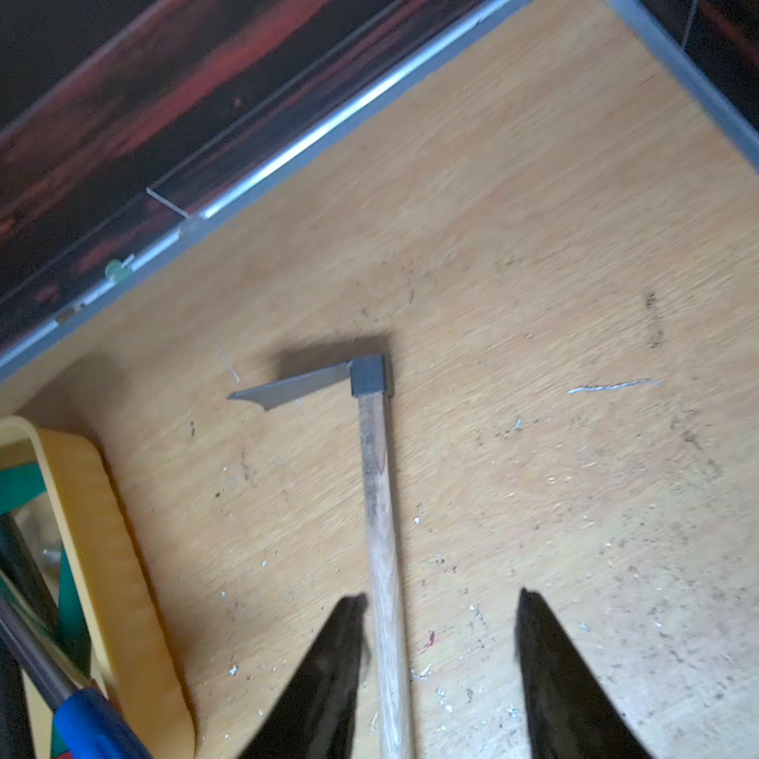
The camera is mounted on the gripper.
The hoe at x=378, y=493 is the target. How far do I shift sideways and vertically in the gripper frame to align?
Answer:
Move the gripper 1.7 inches to the left and 5.8 inches down.
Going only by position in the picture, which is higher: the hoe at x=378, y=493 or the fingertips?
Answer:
The hoe at x=378, y=493 is higher in the picture.
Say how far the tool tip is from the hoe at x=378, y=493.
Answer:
10.2 inches away.
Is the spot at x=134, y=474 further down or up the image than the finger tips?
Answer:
The spot at x=134, y=474 is further up in the image.
